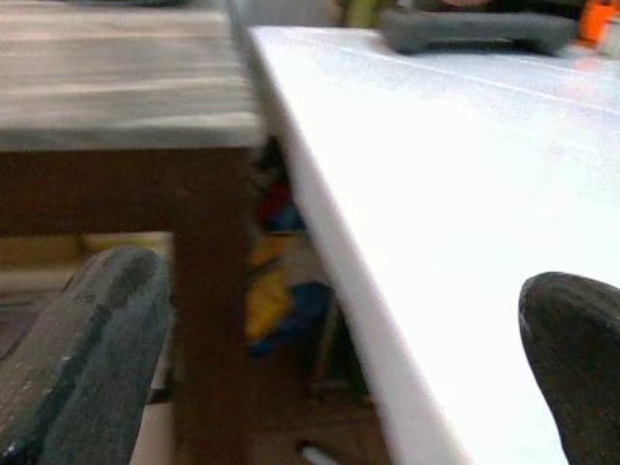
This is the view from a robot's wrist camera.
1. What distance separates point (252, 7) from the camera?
0.946m.
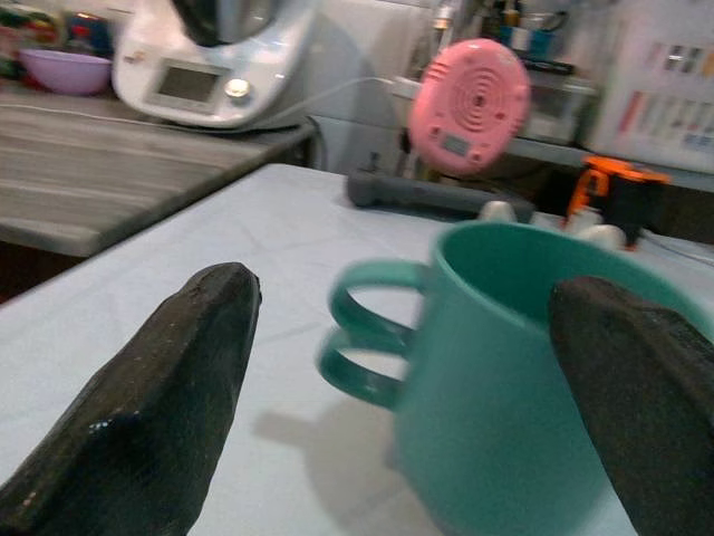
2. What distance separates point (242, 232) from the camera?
0.375m.
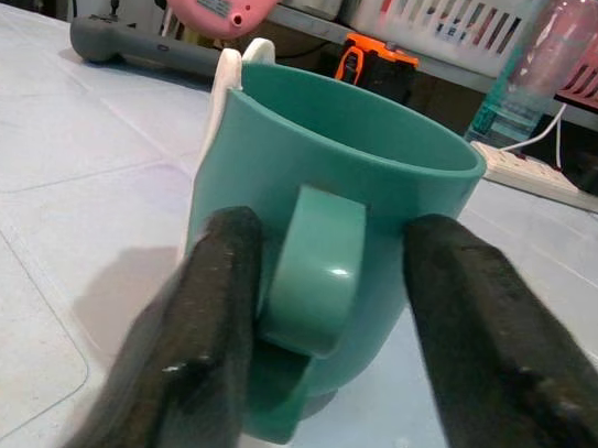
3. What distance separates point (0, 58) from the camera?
0.326m.
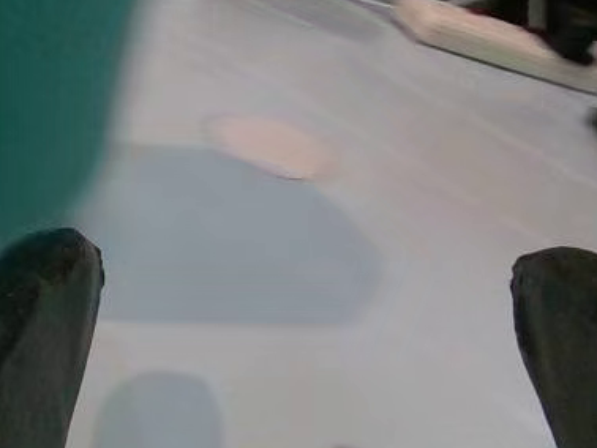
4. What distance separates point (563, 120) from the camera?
0.462m.
